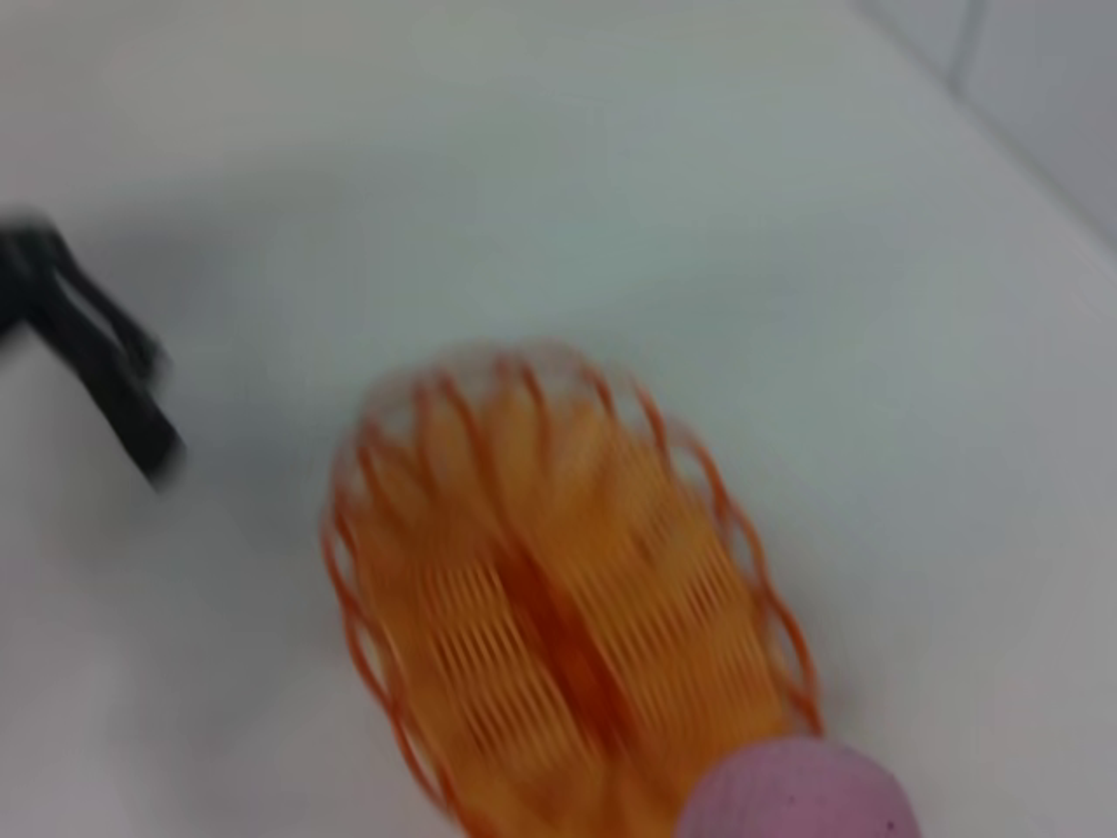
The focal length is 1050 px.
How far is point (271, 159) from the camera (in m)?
0.505
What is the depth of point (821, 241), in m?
0.469
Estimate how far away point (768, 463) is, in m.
0.400
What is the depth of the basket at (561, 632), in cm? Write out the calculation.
Real size ≈ 14.5 cm
Edges: (370, 690), (734, 501)
Size in pixels = √((734 − 370)² + (690 − 501)²) = 410 px
Depth = focal length × real size ÷ size in pixels = 1050 × 14.5 ÷ 410 = 37.1 cm
